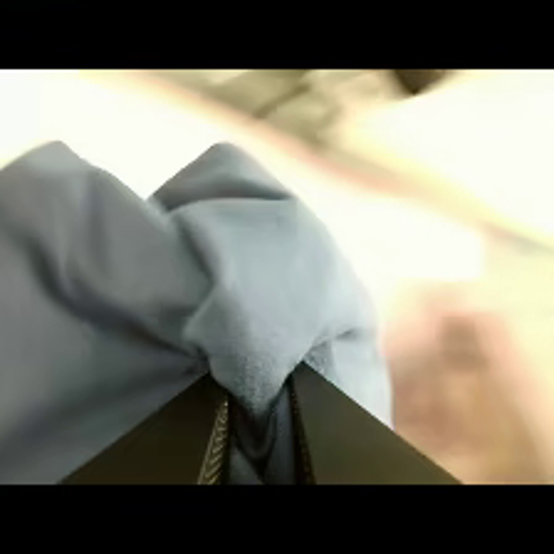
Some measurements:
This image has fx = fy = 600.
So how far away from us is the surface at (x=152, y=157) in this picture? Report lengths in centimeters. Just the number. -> 65.4
